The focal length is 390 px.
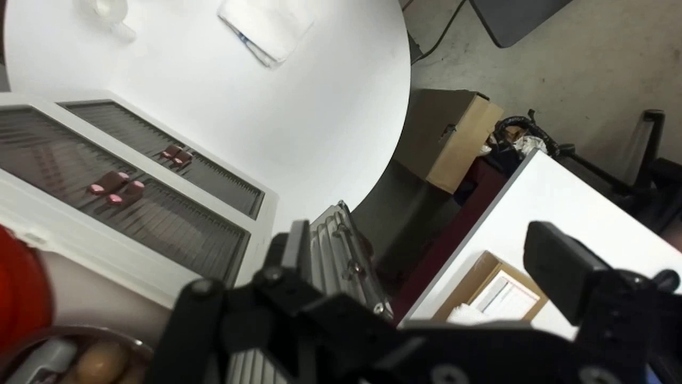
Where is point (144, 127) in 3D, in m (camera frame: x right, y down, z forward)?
(-0.428, -0.143, 0.851)

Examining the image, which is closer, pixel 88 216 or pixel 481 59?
pixel 88 216

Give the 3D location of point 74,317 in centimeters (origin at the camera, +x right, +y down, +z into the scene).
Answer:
(-29.8, 13.9, 43.8)

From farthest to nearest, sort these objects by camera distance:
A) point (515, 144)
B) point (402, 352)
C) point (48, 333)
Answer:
point (515, 144) → point (48, 333) → point (402, 352)

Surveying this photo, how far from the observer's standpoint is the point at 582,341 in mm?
83

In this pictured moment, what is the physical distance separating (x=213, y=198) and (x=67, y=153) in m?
0.23

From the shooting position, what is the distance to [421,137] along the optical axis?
1507mm

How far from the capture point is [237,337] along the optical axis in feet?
0.36

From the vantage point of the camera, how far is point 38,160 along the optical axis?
1.603ft

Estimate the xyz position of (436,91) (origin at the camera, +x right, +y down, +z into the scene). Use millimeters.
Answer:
(390, -420, 1611)

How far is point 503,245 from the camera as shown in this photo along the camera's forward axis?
0.98 meters

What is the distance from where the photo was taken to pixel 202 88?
0.91 m

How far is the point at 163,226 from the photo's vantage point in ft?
1.72

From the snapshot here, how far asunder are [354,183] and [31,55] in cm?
78.4

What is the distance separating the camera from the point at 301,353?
10.0 cm

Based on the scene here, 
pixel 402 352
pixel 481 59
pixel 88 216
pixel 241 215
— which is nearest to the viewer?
pixel 402 352

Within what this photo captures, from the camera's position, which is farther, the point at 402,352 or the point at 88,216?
the point at 88,216

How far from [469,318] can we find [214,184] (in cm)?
65.0

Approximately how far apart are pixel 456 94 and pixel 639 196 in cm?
85.7

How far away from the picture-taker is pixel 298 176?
3.212ft

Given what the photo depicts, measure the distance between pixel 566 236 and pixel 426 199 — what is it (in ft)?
5.54

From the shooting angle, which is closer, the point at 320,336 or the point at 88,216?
the point at 320,336

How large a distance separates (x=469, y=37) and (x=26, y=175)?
169.8 cm
